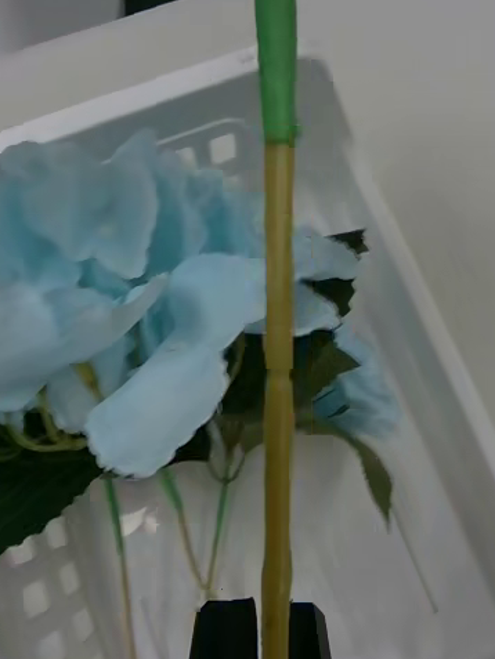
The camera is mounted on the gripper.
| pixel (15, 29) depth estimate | 122.5 centimeters |
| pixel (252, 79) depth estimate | 27.6 centimeters |
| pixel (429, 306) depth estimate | 32.7 centimeters |
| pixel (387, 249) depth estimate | 33.8 centimeters |
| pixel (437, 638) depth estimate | 31.0 centimeters |
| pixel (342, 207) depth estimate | 37.1 centimeters |
